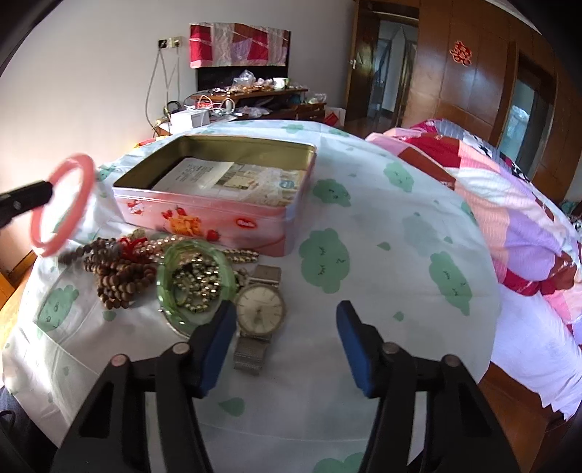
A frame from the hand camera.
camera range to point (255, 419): 8.9 centimeters
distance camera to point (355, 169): 29.4 centimeters
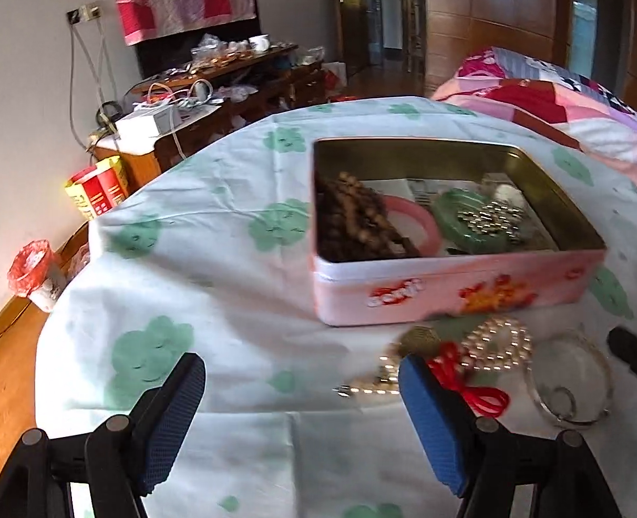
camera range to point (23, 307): 95.0 centimeters
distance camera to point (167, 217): 24.7 centimeters
